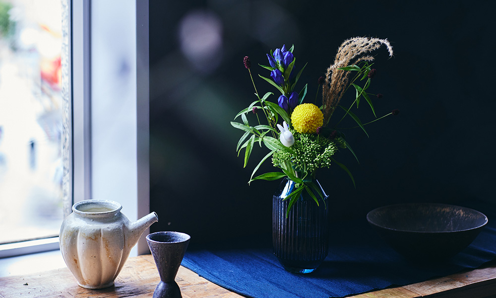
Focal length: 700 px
Input: What's the real length of the dark metal bowl at (x=427, y=229), longest dimension in feet?
Output: 0.9 feet
Input: What's the real length of the ribbed glass vase at (x=300, y=229), longest dimension in feet?
Output: 0.6 feet
Input: What's the real length of the green sedum flower head at (x=308, y=152), longest dimension in feet?
Output: 0.5 feet
Input: Of the ribbed glass vase at (x=300, y=229) and the dark metal bowl at (x=427, y=229), which one is farther from the camera?
Output: the dark metal bowl
